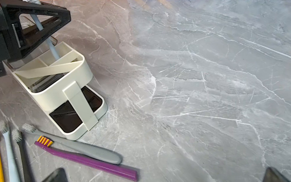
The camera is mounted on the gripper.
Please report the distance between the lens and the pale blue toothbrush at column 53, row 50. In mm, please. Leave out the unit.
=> 313
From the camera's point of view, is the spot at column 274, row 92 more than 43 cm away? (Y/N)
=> N.
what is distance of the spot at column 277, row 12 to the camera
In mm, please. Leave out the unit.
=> 470
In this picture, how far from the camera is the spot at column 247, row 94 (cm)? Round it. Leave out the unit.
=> 34
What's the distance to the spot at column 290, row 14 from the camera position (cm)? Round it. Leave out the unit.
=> 46
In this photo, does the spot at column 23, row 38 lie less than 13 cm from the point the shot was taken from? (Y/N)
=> N.
